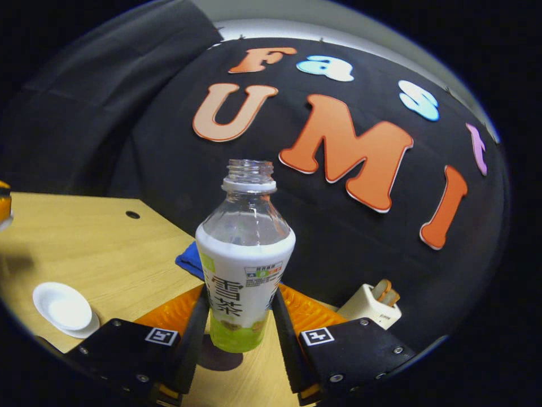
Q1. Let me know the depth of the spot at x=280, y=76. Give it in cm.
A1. The z-distance from the camera to the spot at x=280, y=76 is 52.2 cm.

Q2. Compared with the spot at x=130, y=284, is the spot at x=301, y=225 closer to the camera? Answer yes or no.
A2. no

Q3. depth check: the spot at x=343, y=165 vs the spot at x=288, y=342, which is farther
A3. Looking at the spot at x=343, y=165 and the spot at x=288, y=342, the one further back is the spot at x=343, y=165.

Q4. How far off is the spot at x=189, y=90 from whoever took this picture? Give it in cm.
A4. Measured from the camera, the spot at x=189, y=90 is 60.2 cm away.

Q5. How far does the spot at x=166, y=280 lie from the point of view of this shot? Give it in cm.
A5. The spot at x=166, y=280 appears at a camera distance of 29.1 cm.

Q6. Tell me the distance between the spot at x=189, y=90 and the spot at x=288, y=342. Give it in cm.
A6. Measured point to point, the spot at x=189, y=90 and the spot at x=288, y=342 are 92.0 cm apart.

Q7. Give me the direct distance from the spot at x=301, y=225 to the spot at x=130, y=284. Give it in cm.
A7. As the crow flies, the spot at x=301, y=225 to the spot at x=130, y=284 is 42.5 cm.

